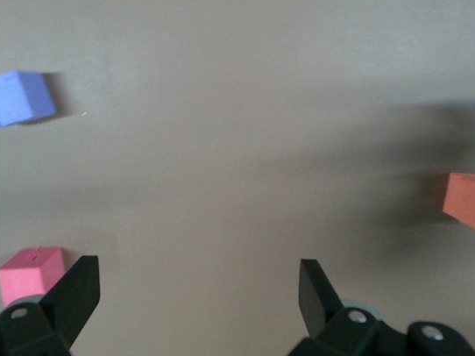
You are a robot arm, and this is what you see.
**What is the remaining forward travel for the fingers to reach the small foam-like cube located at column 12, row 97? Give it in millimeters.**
253 millimeters

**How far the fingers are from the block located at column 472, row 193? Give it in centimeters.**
42.8 centimeters

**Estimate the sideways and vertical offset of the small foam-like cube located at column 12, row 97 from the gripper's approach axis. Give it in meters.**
0.242 meters left / 0.103 meters up

